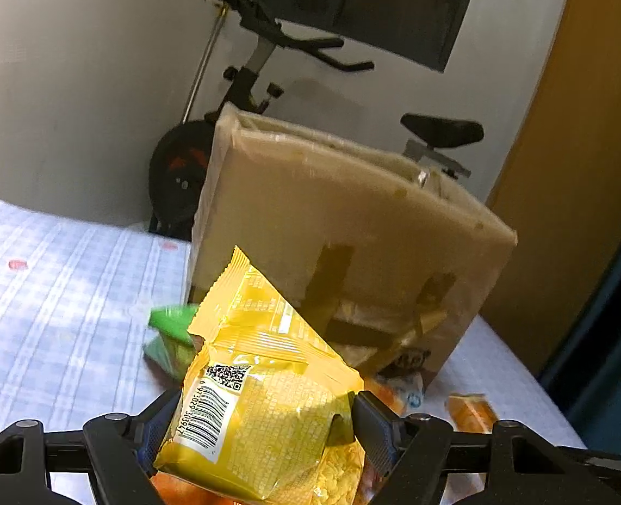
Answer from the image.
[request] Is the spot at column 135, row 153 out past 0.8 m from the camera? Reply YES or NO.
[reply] YES
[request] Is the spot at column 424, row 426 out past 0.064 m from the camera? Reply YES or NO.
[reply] YES
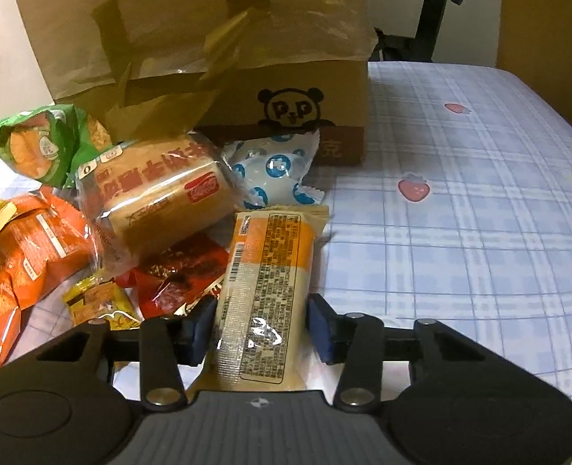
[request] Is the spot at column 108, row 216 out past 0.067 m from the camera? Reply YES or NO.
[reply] YES
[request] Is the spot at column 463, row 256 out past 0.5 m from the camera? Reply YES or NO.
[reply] NO
